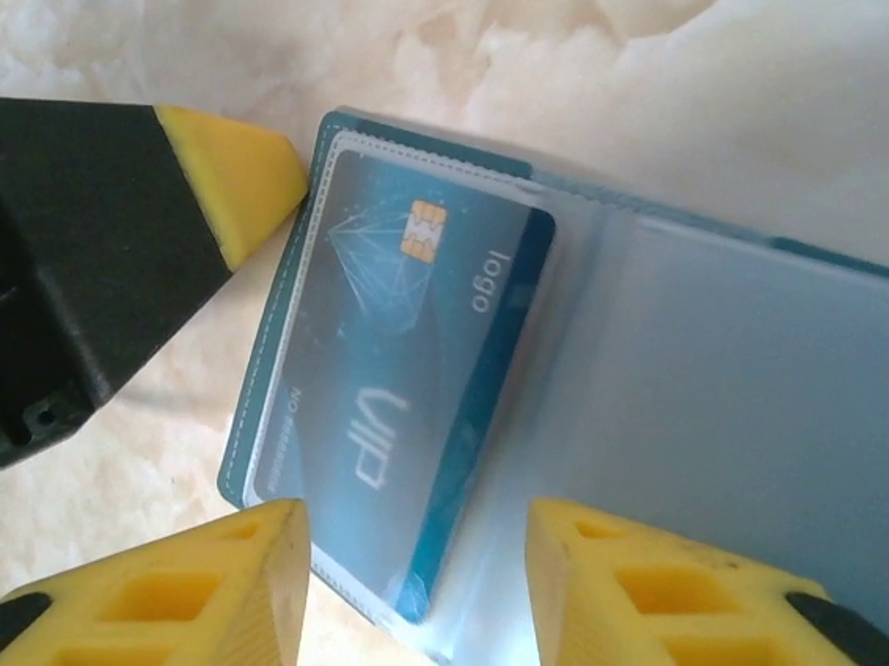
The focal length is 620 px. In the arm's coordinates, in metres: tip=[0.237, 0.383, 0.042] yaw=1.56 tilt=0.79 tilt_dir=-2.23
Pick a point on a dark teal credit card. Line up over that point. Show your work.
Dark teal credit card: at (401, 385)
Spot straight below the gripper: (511, 484)
Error right in the picture ≈ -0.022 m
Error up in the picture ≈ 0.018 m
Picture right, in the arm's axes = (cos(yaw), sin(yaw)) = (cos(1.56), sin(1.56)) = (0.011, 1.000)
Picture up, in the arm's axes = (-sin(yaw), cos(yaw)) = (-1.000, 0.011)
Move = error right × picture right + error up × picture up = -0.022 × (0.011, 1.000) + 0.018 × (-1.000, 0.011) = (-0.018, -0.022) m
New position = tip + move = (0.237, 0.383) + (-0.018, -0.022) = (0.219, 0.361) m
Length of the move = √((-0.018)² + (-0.022)²) = 0.028 m
Lined up already (within 0.02 m)? 0.028 ≥ 0.02, so no
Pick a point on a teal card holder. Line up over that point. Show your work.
Teal card holder: at (729, 385)
Spot straight below the gripper: (511, 484)
Error right in the picture ≈ 0.037 m
Error up in the picture ≈ 0.021 m
Picture right, in the arm's axes = (cos(yaw), sin(yaw)) = (cos(1.56), sin(1.56)) = (0.011, 1.000)
Picture up, in the arm's axes = (-sin(yaw), cos(yaw)) = (-1.000, 0.011)
Move = error right × picture right + error up × picture up = 0.037 × (0.011, 1.000) + 0.021 × (-1.000, 0.011) = (-0.021, 0.037) m
New position = tip + move = (0.237, 0.383) + (-0.021, 0.037) = (0.216, 0.420) m
Length of the move = √((-0.021)² + 0.037²) = 0.043 m
Lined up already (within 0.02 m)? 0.043 ≥ 0.02, so no
